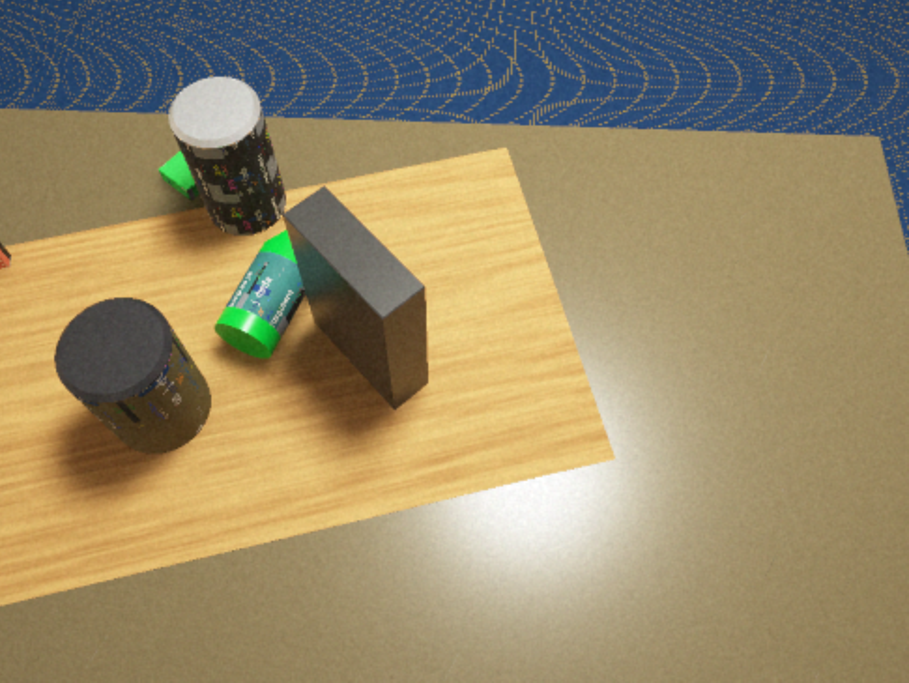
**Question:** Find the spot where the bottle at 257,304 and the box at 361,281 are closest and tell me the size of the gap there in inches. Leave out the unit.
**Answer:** 0.4

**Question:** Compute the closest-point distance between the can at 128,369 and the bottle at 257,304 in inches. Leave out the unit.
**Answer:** 1.1

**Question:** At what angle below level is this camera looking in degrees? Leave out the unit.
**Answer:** 65

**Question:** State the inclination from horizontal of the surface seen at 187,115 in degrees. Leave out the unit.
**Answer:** 0

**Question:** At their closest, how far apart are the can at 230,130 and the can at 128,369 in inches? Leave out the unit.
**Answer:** 4.6

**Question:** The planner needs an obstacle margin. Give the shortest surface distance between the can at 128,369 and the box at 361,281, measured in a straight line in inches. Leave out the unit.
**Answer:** 3.7

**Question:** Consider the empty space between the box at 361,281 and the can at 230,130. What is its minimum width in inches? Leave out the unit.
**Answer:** 3.6

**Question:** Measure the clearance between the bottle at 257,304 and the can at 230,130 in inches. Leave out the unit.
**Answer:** 0.8

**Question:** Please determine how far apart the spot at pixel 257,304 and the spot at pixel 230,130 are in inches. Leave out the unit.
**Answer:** 4.9

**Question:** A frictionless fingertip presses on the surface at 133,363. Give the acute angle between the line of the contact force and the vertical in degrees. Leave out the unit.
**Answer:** 0

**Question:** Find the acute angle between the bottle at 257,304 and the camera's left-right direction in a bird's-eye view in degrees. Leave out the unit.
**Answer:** 68

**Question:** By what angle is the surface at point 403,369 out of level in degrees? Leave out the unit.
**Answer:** 90

